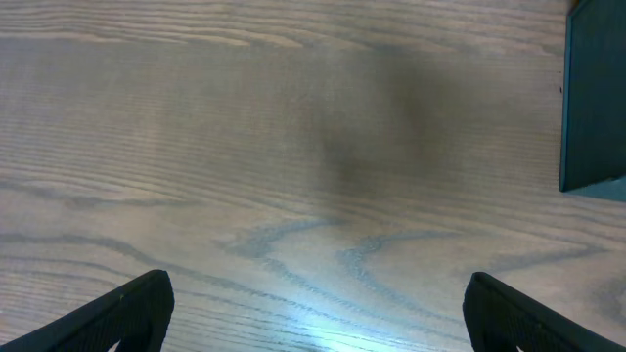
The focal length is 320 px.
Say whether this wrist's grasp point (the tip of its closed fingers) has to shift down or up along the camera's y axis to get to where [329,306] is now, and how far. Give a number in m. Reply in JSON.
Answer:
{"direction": "down", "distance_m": 0.082}

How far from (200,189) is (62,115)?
202 mm

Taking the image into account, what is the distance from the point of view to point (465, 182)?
0.289m

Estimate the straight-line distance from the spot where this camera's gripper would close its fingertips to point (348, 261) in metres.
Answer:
0.200

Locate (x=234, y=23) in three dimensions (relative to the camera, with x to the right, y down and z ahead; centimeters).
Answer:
(-9.3, -17.4, 36.1)

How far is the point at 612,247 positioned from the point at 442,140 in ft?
0.532

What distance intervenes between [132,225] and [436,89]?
1.104 feet

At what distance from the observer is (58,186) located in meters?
0.347

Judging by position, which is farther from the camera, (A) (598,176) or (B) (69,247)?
(B) (69,247)

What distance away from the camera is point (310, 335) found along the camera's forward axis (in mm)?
278

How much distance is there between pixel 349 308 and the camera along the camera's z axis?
27.9 centimetres

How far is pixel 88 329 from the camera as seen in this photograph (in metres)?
0.066

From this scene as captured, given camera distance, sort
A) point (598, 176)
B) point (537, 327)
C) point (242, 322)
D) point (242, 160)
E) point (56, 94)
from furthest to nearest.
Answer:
point (56, 94) > point (242, 160) > point (242, 322) > point (598, 176) > point (537, 327)

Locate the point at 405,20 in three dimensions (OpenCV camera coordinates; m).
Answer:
(0.095, -0.165, 0.333)

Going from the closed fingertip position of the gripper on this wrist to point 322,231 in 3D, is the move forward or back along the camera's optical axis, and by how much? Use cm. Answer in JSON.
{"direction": "forward", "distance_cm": 20.1}

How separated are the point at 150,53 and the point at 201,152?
5.70 inches

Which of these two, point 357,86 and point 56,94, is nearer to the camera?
point 357,86

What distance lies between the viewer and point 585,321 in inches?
9.93

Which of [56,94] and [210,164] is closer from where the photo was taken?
[210,164]

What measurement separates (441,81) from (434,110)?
3.1 centimetres

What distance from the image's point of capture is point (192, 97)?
0.348 m

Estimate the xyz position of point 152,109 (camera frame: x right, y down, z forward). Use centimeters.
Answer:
(-18.2, -7.5, 35.1)

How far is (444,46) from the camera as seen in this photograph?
321 millimetres

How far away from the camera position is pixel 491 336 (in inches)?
3.25

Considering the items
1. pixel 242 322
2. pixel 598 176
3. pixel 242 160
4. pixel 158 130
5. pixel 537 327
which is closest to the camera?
pixel 537 327

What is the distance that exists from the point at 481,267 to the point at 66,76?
497mm

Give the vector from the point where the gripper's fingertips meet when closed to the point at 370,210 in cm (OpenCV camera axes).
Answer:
(5.2, -0.2, 20.0)
